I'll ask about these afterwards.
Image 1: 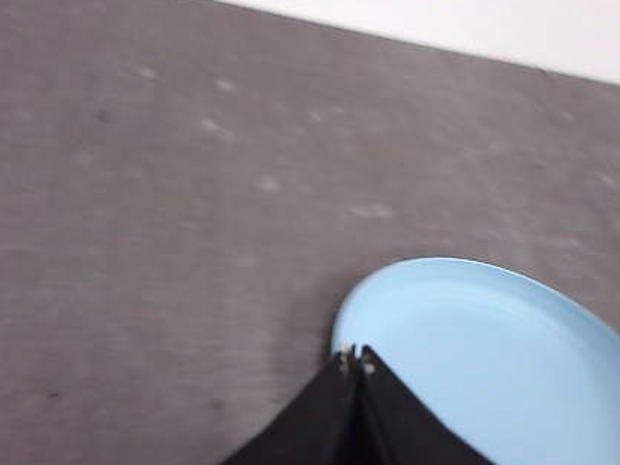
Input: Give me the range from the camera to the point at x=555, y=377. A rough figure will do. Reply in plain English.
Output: It's roughly 40 cm from the lens.
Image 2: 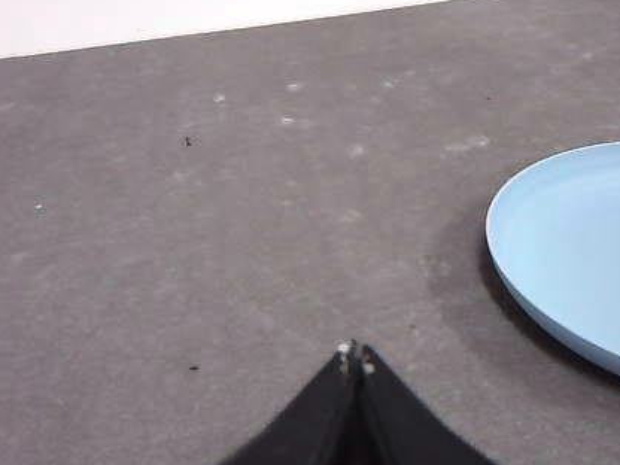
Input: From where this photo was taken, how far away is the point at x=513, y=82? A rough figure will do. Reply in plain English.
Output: Close to 55 cm.
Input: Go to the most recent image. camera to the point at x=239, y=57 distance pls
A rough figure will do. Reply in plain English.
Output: The camera is 66 cm from the point at x=239, y=57.
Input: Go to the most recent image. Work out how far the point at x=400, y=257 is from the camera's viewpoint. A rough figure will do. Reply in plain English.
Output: Around 36 cm.
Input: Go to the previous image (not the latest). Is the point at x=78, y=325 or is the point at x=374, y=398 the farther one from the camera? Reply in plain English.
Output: The more distant is the point at x=78, y=325.
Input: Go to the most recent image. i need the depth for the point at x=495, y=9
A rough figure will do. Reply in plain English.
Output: Approximately 71 cm.
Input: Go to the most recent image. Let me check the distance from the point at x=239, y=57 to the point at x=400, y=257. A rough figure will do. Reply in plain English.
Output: ~37 cm
